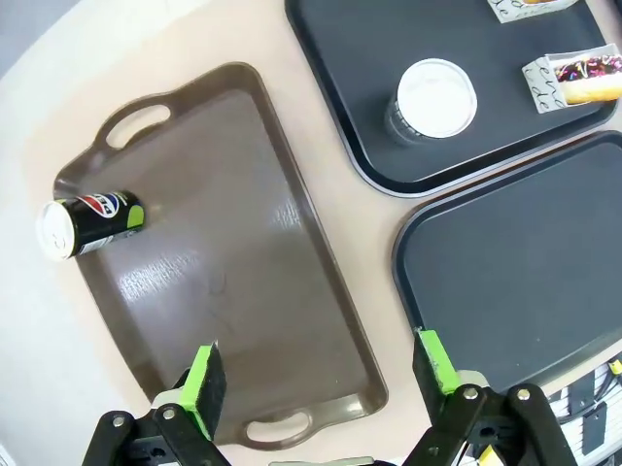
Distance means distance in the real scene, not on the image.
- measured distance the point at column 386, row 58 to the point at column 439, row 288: 23.4 cm
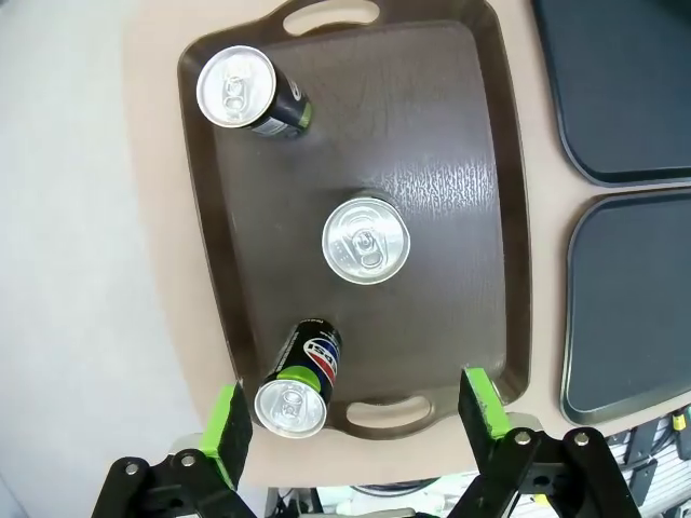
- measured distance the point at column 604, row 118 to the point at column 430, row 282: 24.0 cm
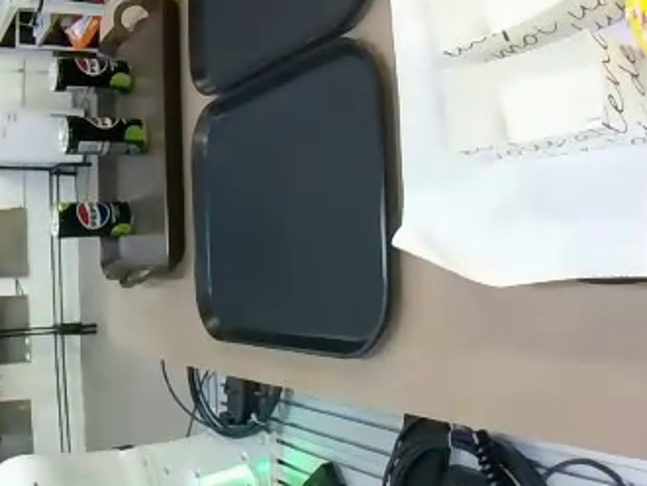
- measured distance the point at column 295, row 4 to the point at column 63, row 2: 288.3 cm
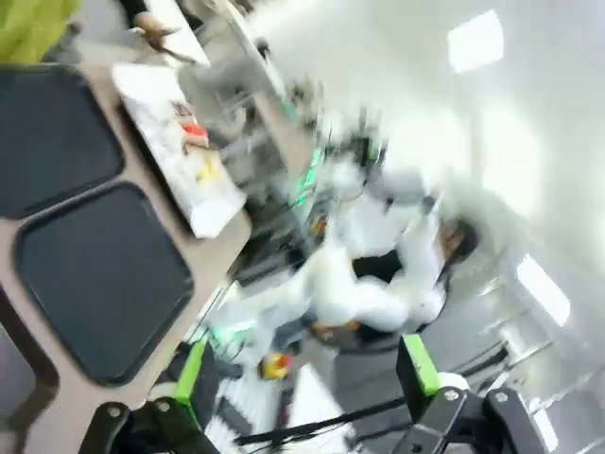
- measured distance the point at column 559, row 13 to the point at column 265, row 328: 337.2 cm
